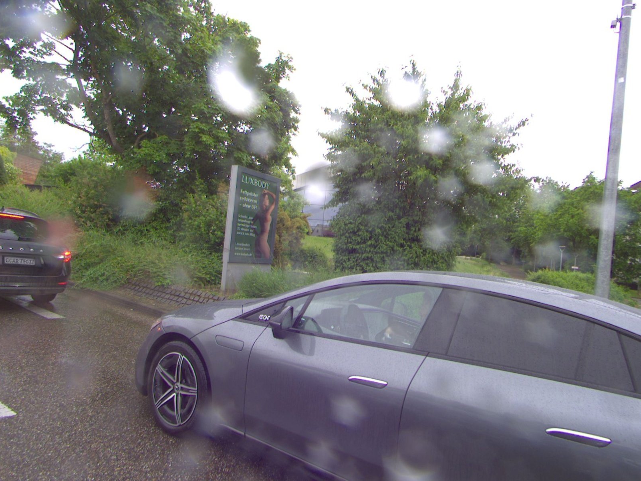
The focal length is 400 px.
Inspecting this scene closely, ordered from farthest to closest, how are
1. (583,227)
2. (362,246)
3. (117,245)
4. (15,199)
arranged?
1. (583,227)
2. (15,199)
3. (117,245)
4. (362,246)

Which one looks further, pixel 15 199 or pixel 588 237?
pixel 588 237

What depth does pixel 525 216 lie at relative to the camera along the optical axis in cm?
6112

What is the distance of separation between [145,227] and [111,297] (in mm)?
3294

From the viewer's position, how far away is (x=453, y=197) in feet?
24.0

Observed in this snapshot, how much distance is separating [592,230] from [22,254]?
136ft

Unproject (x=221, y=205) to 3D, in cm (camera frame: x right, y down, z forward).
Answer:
(-256, -89, 1043)

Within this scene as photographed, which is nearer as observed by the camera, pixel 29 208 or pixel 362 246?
pixel 362 246

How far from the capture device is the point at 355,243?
7.54m

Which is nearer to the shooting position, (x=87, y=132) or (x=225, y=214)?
(x=225, y=214)

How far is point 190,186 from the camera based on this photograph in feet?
37.0

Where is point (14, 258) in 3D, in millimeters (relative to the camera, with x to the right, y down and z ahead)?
(-4340, 248, 5764)

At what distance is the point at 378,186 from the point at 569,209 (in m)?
38.9

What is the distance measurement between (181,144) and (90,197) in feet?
9.94

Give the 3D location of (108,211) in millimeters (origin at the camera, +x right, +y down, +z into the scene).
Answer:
(-6163, -806, 11756)

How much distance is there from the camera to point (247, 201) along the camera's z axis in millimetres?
8493

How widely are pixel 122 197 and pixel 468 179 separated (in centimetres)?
974

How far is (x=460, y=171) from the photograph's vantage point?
6.59 meters

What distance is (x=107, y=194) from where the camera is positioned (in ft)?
39.5

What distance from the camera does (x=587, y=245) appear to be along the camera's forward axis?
3684cm

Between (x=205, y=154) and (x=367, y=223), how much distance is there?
250 inches

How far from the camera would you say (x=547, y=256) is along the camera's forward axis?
181 feet

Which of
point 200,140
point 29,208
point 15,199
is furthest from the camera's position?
point 15,199
